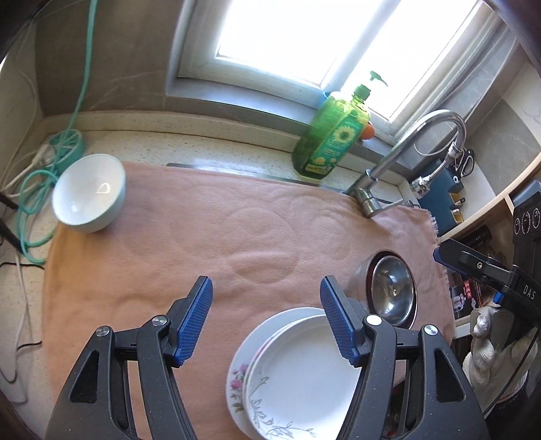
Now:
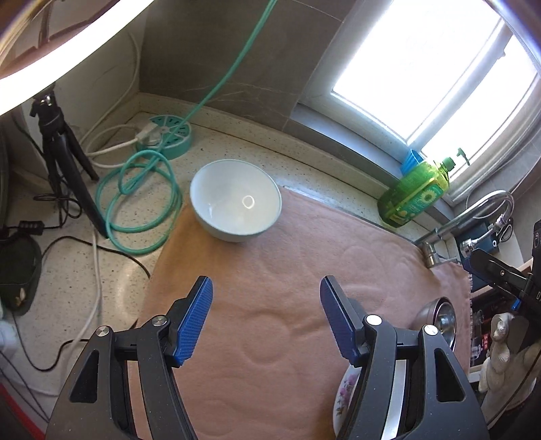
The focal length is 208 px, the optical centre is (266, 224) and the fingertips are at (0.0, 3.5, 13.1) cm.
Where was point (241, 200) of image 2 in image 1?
[97, 190]
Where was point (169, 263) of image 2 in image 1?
[54, 264]
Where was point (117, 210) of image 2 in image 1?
[30, 229]
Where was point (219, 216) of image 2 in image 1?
[85, 211]
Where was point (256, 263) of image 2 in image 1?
[120, 248]
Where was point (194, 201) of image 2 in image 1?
[55, 206]
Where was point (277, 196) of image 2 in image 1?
[121, 176]
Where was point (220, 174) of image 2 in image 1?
[80, 173]
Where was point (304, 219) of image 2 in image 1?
[176, 192]
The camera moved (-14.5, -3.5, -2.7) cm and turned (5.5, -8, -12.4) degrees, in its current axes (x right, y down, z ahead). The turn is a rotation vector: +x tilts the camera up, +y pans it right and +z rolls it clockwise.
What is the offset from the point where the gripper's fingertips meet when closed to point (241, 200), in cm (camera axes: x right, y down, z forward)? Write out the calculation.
Match in image 1: (97, 190)
Lens distortion: too large to triangulate
Depth ~ 27.4 cm
Right of the camera = (x - centre x) * depth / focal length = (241 - 266) * 27.4 / 208 = -3.3 cm
Down from the camera = (y - centre y) * depth / focal length = (200 - 224) * 27.4 / 208 = -3.2 cm
From the fingertips = (right, down, depth) - fingertips = (-3.3, -3.2, 27.4) - (0.0, 3.5, 13.1) = (-3.3, -6.7, 14.3) cm
Is that point where the fingertips would close? no
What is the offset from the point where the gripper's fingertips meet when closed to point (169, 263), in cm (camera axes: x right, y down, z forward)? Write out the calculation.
Match in image 1: (54, 264)
Lens distortion: too large to triangulate
Depth ~ 21.9 cm
Right of the camera ~ -11.2 cm
Down from the camera ~ 4.4 cm
From the fingertips = (right, down, depth) - fingertips = (-11.2, 4.4, 21.9) - (0.0, 3.5, 13.1) = (-11.2, 0.9, 8.8) cm
Is that point where the fingertips would close? no
